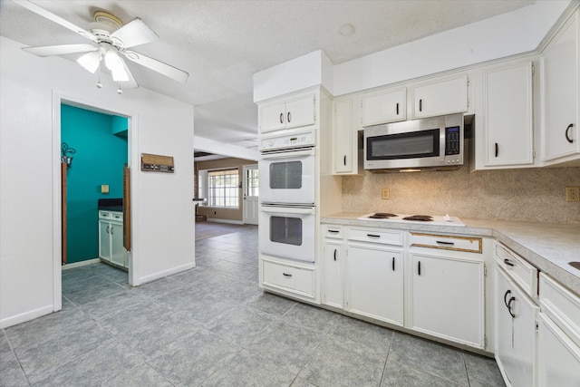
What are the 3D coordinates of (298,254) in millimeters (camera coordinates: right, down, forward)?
(89, 624, 2342)

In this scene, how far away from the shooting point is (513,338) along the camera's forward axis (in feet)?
3.99

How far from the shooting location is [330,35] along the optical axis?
2021mm

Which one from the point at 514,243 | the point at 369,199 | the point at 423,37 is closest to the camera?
the point at 514,243

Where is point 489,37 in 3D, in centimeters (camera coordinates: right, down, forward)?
(159, -124, 181)

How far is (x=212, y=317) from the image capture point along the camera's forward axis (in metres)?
2.15

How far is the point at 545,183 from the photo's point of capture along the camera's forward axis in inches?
73.9

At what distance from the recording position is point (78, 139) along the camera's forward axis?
3635 millimetres

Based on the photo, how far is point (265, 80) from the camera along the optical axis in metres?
2.57

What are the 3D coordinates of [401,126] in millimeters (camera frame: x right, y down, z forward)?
(1016, -614, 2084)

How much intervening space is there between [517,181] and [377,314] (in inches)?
65.5

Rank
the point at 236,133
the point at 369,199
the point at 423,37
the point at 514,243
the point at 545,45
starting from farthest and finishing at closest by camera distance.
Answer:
the point at 236,133
the point at 369,199
the point at 423,37
the point at 545,45
the point at 514,243

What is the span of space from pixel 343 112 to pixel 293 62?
741 mm

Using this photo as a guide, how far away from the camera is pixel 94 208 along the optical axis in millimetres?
3861

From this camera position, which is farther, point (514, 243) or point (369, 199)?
point (369, 199)

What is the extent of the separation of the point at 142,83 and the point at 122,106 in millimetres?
390

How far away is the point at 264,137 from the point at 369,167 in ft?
3.87

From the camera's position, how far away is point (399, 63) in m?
2.15

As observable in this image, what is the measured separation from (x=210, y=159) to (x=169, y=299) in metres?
7.11

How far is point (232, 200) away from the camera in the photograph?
8.76 meters

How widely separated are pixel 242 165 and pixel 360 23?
6.83 meters

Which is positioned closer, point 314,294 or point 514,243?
point 514,243
